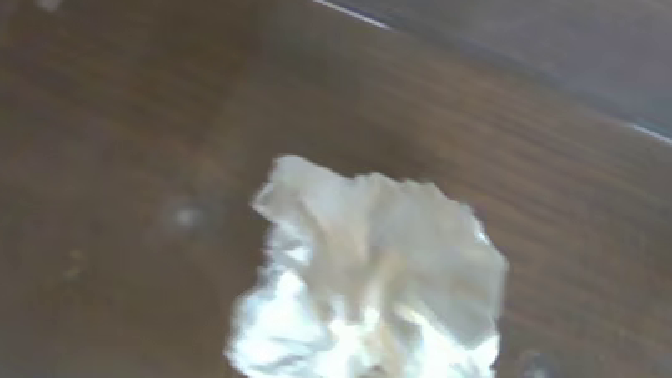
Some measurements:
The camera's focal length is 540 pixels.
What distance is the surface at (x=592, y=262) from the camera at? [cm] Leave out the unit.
16.1
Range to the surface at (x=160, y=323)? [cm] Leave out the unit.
17.4
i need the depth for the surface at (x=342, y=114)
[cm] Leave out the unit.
17.7
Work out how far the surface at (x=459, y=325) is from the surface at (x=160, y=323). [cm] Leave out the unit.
9.8
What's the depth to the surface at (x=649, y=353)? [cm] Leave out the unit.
15.6
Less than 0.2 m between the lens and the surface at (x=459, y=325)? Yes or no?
Yes.
